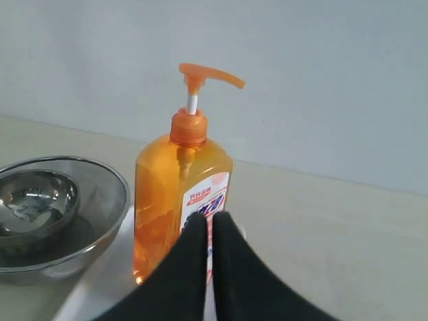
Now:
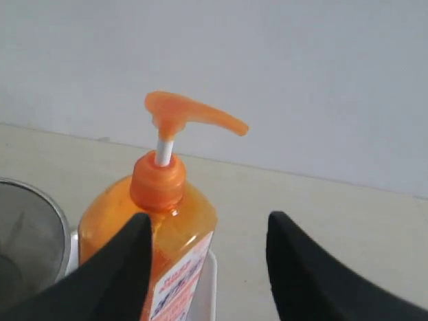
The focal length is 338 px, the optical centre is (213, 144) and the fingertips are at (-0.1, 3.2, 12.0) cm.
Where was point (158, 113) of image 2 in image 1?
[187, 73]
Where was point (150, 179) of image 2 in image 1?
[183, 122]
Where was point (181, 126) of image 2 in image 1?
[202, 83]
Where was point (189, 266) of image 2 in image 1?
[210, 194]
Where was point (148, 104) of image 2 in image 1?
[180, 68]
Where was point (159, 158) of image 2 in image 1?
[188, 109]
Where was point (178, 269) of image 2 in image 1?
[200, 190]
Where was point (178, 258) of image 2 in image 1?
[199, 179]
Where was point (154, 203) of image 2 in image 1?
[185, 139]
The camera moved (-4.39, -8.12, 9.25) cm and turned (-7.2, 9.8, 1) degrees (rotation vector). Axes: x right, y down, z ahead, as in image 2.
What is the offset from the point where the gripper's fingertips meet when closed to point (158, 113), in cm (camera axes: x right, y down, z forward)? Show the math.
Match in image 1: (187, 73)
Lens distortion: small
With the camera's turn undone = (187, 73) rotated by (7.2, -9.8, -1) degrees = (124, 25)
Shift in y = 25 - 113 = -88 px
Pixels from centre = 25 - 144 = -119 px
Depth = (focal length × move down - pixels from centre × move ahead) / shift = (338 × (-8.12) - (-119) × 9.25) / (-88) = (-2744.56 - (-1100.75)) / (-88) = -1643.81 / (-88) = 18.7 cm
Right of the camera = (x - centre x) × depth / focal length = (158 - 213) × 18.7 / 338 = -3.0 cm
Down from the camera = (y - centre y) × depth / focal length = (113 - 144) × 18.7 / 338 = -1.7 cm
From the fingertips = (right, down, depth) - fingertips = (-3.0, -1.7, 18.7) - (-0.1, 3.2, 12.0) = (-2.9, -4.9, 6.7) cm
Between the fingers? no
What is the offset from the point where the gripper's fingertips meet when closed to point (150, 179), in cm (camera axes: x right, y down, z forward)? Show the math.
Match in image 1: (183, 122)
Lens distortion: small
With the camera's turn undone = (183, 122) rotated by (7.2, -9.8, -1) degrees = (121, 78)
Shift in y = 78 - 179 = -101 px
Pixels from centre = 78 - 144 = -66 px
Depth = (focal length × move down - pixels from centre × move ahead) / shift = (338 × (-8.12) - (-66) × 9.25) / (-101) = (-2744.56 - (-610.5)) / (-101) = -2134.06 / (-101) = 21.1 cm
Right of the camera = (x - centre x) × depth / focal length = (150 - 213) × 21.1 / 338 = -3.9 cm
Down from the camera = (y - centre y) × depth / focal length = (179 - 144) × 21.1 / 338 = 2.2 cm
From the fingertips = (right, down, depth) - fingertips = (-3.9, 2.2, 21.1) - (-0.1, 3.2, 12.0) = (-3.8, -1.0, 9.1) cm
Between the fingers? no
